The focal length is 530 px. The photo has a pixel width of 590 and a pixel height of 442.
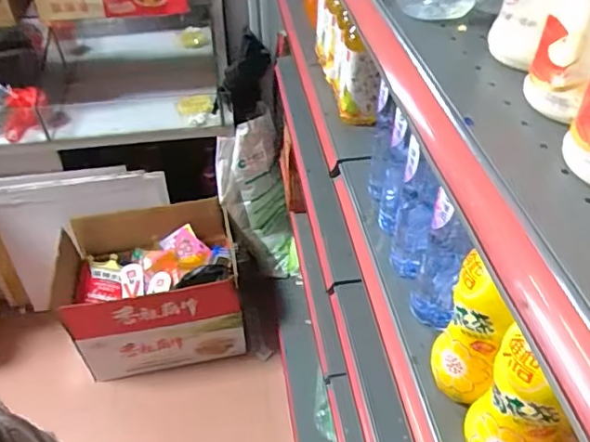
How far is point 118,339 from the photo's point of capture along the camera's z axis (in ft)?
5.566

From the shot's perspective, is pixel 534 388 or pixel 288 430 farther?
pixel 288 430

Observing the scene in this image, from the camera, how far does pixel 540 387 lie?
33.9 cm

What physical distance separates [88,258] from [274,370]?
0.771 m

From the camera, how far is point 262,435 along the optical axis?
180.2cm

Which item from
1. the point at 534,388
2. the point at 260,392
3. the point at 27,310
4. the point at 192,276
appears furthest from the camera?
the point at 27,310

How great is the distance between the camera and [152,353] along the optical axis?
176.8 cm

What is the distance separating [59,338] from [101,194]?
0.573 metres

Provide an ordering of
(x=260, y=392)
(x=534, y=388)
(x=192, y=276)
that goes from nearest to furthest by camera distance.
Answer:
1. (x=534, y=388)
2. (x=192, y=276)
3. (x=260, y=392)

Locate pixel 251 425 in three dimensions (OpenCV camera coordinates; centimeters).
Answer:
(-15.1, 70.7, 181.2)

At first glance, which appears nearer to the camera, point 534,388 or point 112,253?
point 534,388

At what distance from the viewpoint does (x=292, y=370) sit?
1.786 m

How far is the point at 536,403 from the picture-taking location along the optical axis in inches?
13.86

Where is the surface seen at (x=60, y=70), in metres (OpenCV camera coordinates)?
(-0.949, -0.612, 2.127)

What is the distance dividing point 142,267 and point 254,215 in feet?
1.454

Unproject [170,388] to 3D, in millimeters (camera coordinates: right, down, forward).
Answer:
(-443, 597, 1869)

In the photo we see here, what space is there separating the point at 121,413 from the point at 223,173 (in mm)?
933

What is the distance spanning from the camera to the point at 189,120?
1.735 m

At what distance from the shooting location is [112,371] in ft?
5.995

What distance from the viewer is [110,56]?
7.245 ft

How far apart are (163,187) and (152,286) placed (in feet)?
1.156

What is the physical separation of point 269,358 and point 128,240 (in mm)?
675

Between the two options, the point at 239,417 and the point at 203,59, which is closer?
the point at 239,417
